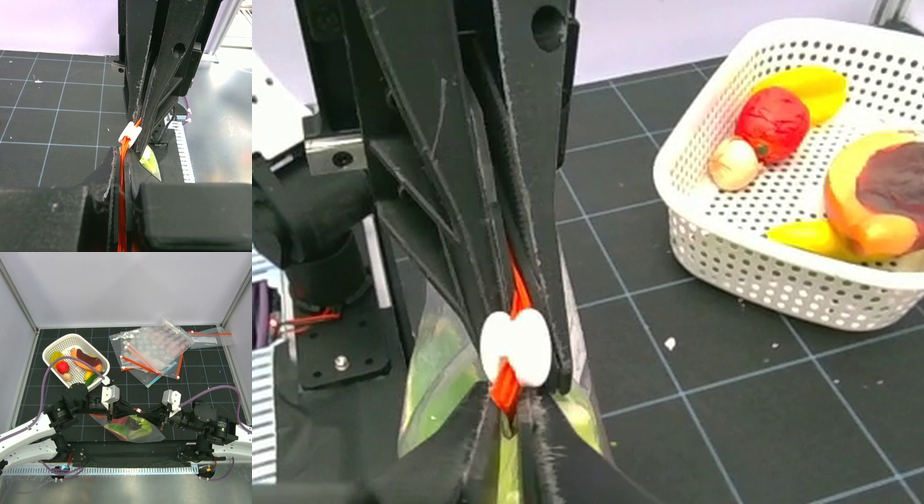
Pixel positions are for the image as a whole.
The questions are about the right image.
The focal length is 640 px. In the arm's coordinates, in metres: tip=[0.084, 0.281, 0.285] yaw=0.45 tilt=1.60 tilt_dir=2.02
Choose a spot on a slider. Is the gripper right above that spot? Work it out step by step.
Slider: at (520, 348)
Spot straight below the gripper: (507, 398)
Gap right in the picture ≈ 0.004 m
Gap up in the picture ≈ 0.003 m
Picture right, in the arm's axes = (cos(yaw), sin(yaw)) = (cos(0.45), sin(0.45)) = (0.900, 0.435)
Picture up, in the arm's axes = (-sin(yaw), cos(yaw)) = (-0.435, 0.900)
Move = gap right × picture right + gap up × picture up = 0.004 × (0.900, 0.435) + 0.003 × (-0.435, 0.900) = (0.002, 0.004) m
Target = tip + move = (0.084, 0.281) + (0.002, 0.004) = (0.086, 0.285) m
Length of the move = √(0.002² + 0.004²) = 0.004 m
Lined up (within 0.02 m)? 0.004 < 0.02, so yes
